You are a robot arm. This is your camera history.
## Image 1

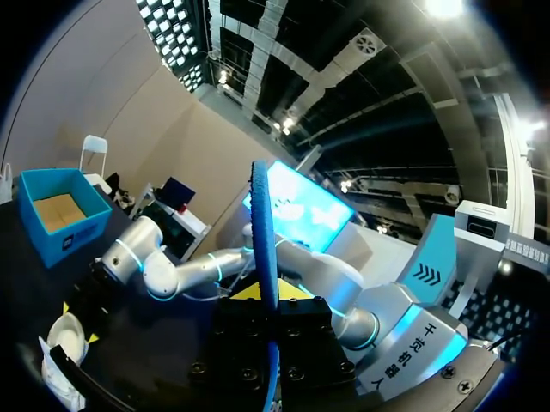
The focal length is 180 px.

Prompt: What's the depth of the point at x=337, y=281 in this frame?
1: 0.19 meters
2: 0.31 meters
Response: 2

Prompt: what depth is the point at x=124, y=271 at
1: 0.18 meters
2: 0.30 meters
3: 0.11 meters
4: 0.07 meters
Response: 2

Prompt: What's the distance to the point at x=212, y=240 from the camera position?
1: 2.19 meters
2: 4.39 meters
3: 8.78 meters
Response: 1

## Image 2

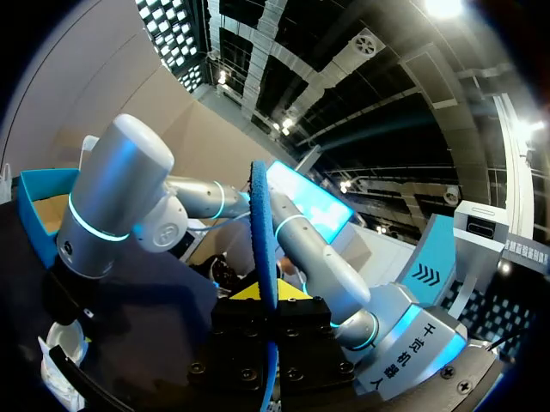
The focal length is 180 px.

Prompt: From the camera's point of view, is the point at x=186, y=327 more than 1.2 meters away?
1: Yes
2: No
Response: 2

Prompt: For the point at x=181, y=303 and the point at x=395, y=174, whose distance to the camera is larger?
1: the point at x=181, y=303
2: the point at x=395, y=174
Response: 2

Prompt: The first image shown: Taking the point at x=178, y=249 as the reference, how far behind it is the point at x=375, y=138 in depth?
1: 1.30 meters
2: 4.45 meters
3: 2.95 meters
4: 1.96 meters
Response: 3

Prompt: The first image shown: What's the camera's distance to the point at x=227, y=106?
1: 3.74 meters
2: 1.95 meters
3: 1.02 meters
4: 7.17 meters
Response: 4

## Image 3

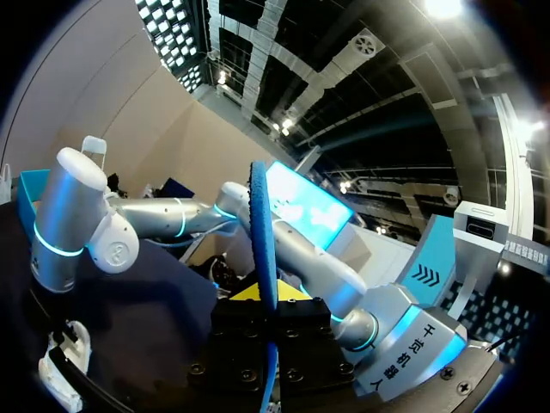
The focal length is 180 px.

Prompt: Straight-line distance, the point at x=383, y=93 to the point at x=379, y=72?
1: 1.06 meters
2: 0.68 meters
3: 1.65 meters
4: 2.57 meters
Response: 2

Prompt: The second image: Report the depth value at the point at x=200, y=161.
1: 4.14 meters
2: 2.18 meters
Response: 2

